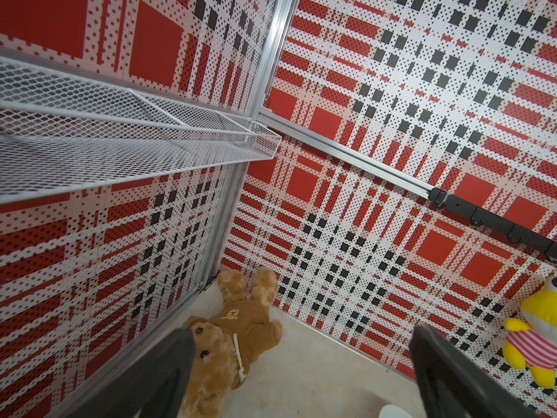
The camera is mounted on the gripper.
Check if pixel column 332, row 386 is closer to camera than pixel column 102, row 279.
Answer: nope
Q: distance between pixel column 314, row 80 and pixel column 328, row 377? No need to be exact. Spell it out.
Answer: six hundred forty-eight millimetres
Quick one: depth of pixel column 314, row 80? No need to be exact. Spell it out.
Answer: five hundred twenty-seven millimetres
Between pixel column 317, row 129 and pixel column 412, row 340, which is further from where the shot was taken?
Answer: pixel column 317, row 129
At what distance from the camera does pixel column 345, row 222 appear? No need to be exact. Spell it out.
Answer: five hundred ninety-nine millimetres
